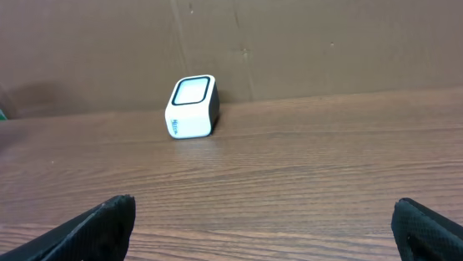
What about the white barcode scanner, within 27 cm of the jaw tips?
no
